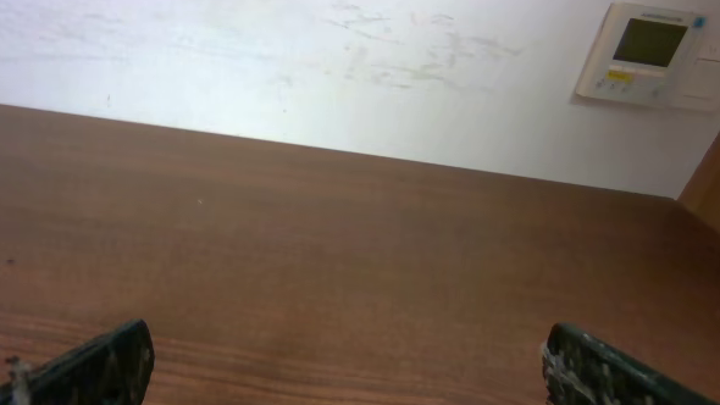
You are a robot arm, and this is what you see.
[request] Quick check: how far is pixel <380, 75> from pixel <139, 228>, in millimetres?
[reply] 372
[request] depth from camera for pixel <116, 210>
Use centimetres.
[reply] 40.3
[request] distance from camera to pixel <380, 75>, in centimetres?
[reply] 57.0
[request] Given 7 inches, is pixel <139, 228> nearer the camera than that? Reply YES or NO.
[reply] NO
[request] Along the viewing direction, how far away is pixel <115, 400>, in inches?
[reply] 3.2
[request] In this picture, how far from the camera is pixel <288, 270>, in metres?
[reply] 0.367
